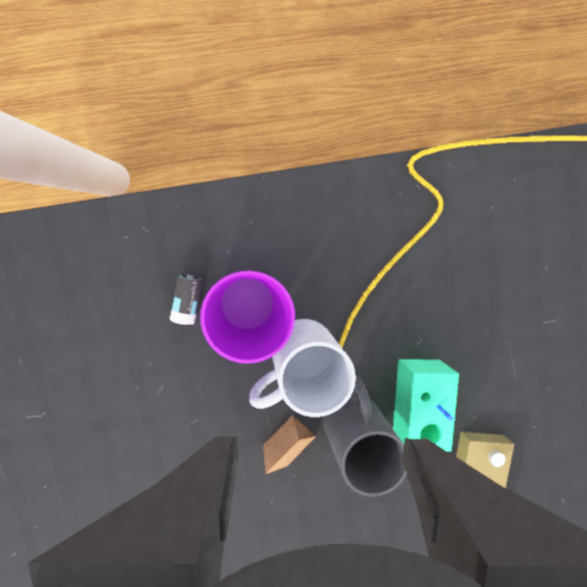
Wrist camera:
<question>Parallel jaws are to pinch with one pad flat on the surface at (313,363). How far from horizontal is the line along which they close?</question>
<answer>90 deg</answer>
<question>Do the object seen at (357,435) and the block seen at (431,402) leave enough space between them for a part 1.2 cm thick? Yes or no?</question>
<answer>Yes</answer>
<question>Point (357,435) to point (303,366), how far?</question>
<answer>12.0 cm</answer>
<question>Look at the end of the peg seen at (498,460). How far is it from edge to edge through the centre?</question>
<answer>1.6 cm</answer>
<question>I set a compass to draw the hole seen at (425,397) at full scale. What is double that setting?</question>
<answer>1.2 cm</answer>
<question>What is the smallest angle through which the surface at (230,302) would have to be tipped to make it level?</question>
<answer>0 deg</answer>
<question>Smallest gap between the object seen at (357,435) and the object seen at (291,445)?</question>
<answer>1.3 cm</answer>
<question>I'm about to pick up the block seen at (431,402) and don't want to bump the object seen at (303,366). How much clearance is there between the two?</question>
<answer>7.9 cm</answer>
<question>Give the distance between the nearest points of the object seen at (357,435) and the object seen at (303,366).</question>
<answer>1.3 cm</answer>
